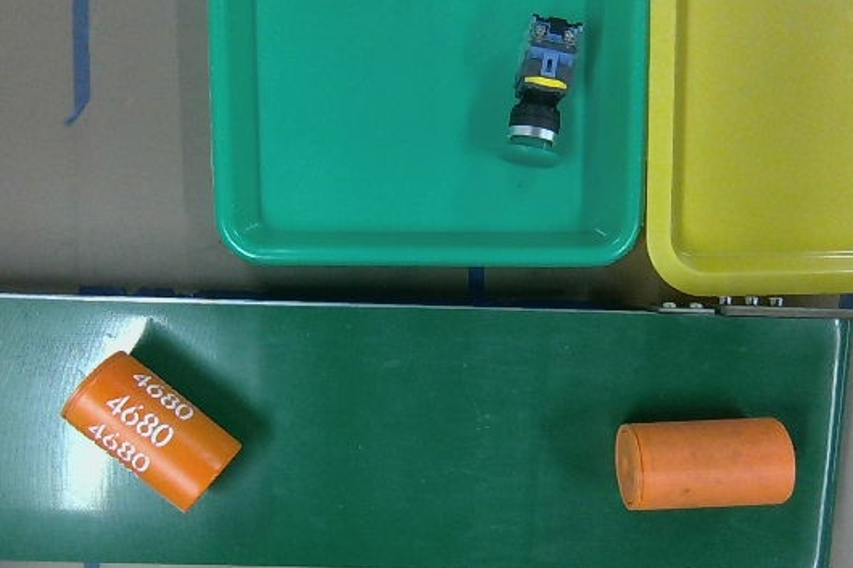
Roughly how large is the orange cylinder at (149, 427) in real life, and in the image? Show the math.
True size ≈ 8.3 cm
Edges: (87, 378), (212, 478)
Size in the image = sqrt((212 - 87)^2 + (478 - 378)^2) = 160 px
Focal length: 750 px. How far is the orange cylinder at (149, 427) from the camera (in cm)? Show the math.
Depth = focal length * true size / size in the image = 750 * 8.3 / 160 = 38.9 cm
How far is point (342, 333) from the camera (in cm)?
40.6
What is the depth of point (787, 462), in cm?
39.3
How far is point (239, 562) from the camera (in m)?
0.42
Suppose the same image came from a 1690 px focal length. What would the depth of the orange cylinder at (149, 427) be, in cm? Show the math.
Depth = focal length * true size / size in the image = 1690 * 8.3 / 160 = 87.7 cm
